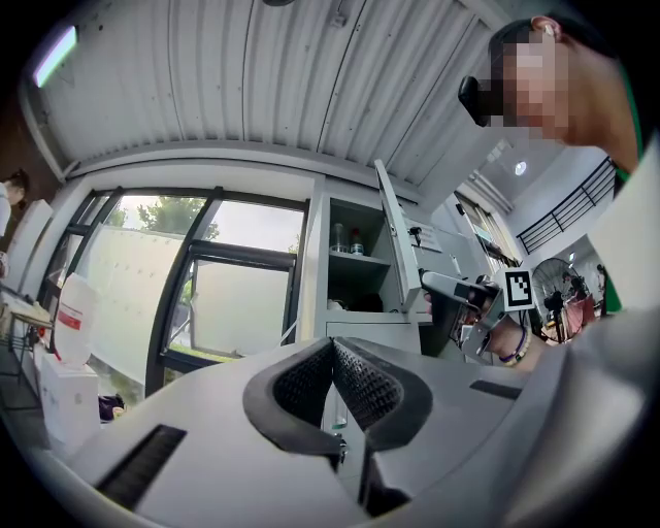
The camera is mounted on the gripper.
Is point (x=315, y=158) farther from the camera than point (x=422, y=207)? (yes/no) No.
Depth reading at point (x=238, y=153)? 112.9 cm.
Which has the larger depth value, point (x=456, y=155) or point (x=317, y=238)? Point (x=456, y=155).
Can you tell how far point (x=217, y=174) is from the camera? 119.1 cm.
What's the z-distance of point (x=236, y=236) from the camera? 124.8 cm.
